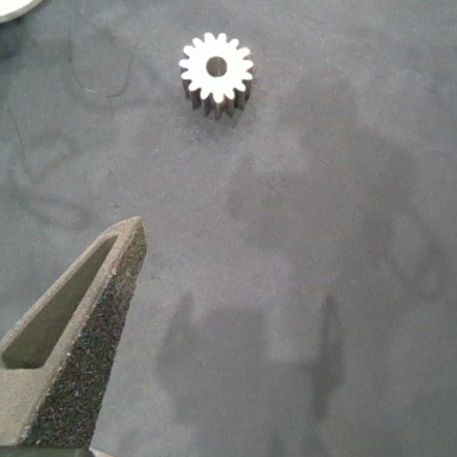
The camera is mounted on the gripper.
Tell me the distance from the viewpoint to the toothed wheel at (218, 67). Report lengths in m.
0.321 meters

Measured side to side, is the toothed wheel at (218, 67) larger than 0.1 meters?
No

